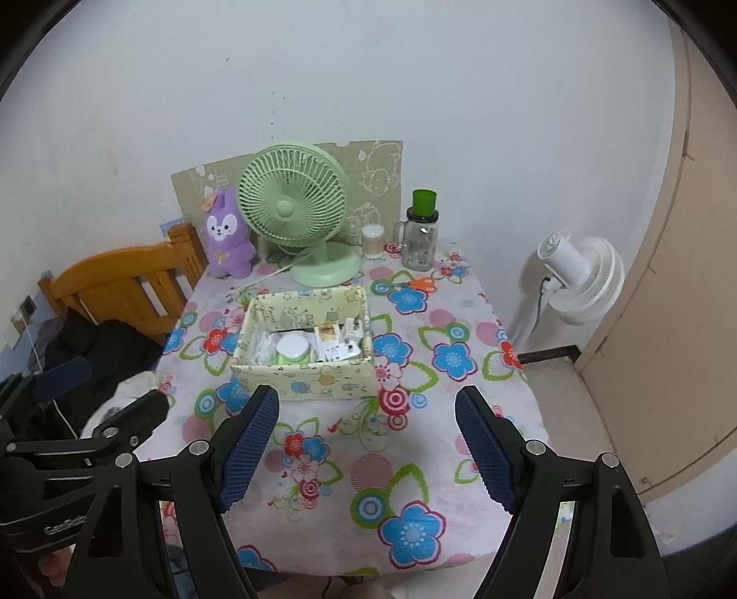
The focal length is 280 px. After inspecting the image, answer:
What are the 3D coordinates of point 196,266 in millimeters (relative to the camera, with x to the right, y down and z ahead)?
(-476, -138, 685)

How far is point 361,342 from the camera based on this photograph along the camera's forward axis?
42.7 centimetres

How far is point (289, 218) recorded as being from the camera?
0.465 m

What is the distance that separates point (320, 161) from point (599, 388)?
153.1 cm

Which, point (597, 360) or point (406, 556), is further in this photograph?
point (597, 360)

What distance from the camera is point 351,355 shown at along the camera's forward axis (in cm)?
38.3

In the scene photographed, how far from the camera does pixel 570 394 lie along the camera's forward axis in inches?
44.85

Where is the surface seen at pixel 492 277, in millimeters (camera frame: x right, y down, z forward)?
(413, -126, 863)

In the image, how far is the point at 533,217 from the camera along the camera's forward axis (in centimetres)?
71.5

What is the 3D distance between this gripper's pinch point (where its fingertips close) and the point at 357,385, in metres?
0.266

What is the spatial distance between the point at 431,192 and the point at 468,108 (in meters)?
0.256

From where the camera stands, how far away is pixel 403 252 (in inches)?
25.59

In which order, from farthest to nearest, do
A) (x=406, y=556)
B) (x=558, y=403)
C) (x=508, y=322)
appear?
(x=558, y=403) > (x=508, y=322) > (x=406, y=556)

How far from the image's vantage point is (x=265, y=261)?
70.9 cm

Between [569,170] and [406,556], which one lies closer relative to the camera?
[406,556]

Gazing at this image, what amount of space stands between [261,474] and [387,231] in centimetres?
63.3

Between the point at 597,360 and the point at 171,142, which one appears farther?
the point at 597,360

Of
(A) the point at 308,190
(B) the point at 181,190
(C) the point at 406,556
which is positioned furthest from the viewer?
(B) the point at 181,190

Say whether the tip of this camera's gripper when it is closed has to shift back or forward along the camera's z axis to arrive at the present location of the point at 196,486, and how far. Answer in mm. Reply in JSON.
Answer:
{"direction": "back", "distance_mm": 71}

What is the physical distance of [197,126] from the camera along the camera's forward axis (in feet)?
1.545

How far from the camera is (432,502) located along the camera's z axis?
0.302 meters

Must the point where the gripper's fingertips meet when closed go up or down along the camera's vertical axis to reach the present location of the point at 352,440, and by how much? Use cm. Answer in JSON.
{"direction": "down", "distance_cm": 14.0}

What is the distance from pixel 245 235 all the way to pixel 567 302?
88.1 centimetres

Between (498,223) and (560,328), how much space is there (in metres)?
0.750

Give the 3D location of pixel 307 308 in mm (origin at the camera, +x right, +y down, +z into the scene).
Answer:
(-101, -12, 476)

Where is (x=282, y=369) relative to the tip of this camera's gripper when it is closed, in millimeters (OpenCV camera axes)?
(-111, 35, 226)

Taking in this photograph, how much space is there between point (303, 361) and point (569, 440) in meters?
1.282
